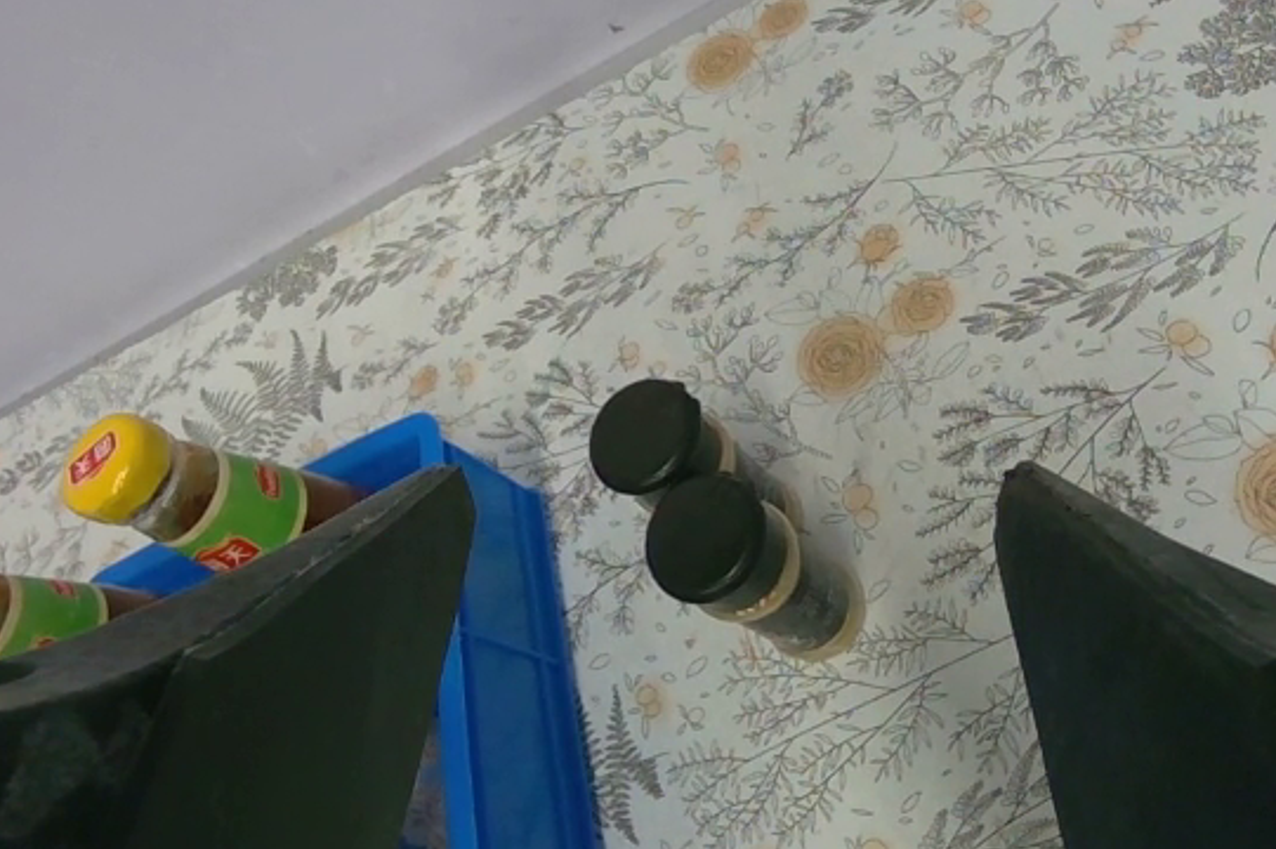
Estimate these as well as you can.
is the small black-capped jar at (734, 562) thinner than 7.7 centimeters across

yes

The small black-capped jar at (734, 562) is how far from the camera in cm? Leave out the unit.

30.4

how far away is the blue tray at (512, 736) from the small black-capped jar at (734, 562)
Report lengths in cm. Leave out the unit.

12.8

